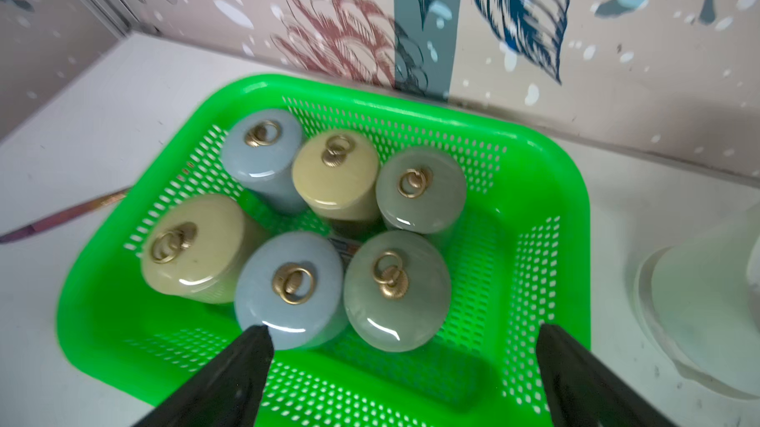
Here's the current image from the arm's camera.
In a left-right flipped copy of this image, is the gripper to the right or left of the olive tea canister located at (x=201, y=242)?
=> left
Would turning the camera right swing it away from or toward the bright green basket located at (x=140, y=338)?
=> away from
